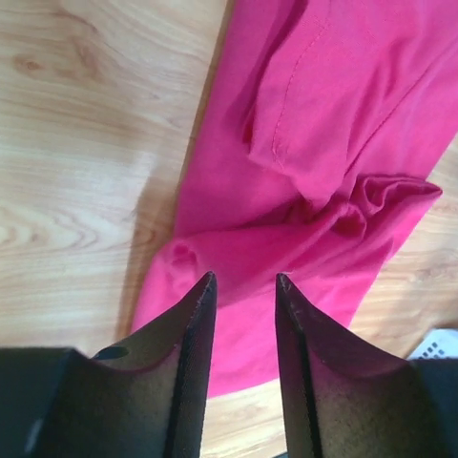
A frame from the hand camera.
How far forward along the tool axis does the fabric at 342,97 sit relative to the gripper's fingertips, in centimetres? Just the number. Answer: 9.1
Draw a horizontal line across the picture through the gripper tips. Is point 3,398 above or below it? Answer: below
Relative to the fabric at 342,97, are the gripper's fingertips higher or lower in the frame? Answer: lower
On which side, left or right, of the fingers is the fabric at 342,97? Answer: right
